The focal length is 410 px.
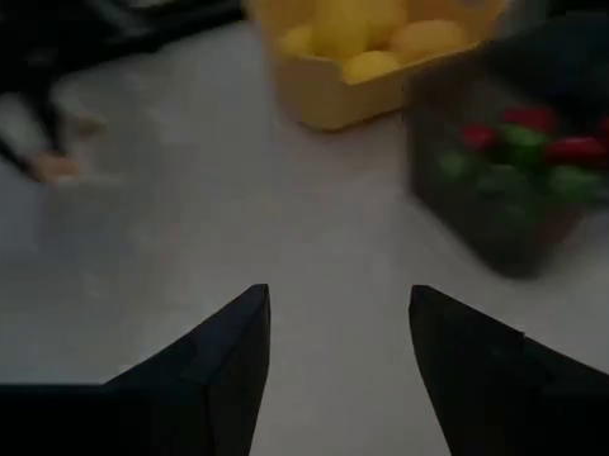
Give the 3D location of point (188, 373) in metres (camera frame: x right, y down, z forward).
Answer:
(-0.017, 0.021, 0.060)

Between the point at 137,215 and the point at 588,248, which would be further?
the point at 137,215

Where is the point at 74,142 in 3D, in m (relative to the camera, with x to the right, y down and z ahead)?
(-0.209, -0.078, 0.370)

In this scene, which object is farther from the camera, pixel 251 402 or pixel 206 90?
pixel 206 90

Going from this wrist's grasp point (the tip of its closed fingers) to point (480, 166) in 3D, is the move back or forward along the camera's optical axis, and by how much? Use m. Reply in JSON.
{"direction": "forward", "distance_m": 0.122}

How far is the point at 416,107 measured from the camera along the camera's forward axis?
25.6cm

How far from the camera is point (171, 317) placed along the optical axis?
0.26m

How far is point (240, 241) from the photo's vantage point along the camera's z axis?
29.3cm

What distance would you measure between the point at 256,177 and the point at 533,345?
0.918ft

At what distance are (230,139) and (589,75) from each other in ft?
1.00

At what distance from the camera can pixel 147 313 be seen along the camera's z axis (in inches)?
10.29

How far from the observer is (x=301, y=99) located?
13.79 inches

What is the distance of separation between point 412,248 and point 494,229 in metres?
0.06

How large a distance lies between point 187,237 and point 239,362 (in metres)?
0.24

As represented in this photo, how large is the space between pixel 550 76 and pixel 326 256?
0.26 m

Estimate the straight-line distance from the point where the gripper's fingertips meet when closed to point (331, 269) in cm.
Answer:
16.6

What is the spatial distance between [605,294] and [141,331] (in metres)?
0.29

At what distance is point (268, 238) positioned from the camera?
29.4 centimetres

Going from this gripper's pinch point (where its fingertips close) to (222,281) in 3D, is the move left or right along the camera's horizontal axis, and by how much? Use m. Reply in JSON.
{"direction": "left", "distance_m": 0.065}

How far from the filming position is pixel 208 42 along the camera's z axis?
1.539ft

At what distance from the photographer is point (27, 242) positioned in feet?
0.99

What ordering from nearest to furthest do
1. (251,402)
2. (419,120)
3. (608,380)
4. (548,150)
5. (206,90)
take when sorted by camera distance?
(608,380), (251,402), (419,120), (548,150), (206,90)

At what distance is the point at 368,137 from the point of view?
355 mm

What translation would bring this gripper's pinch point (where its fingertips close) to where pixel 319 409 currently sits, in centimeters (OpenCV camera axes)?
(-0.3, 7.9, 11.1)

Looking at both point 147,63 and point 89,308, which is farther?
point 147,63

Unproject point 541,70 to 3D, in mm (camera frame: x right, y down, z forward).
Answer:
(209, -140, 361)

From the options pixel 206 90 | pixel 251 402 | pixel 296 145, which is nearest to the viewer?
pixel 251 402
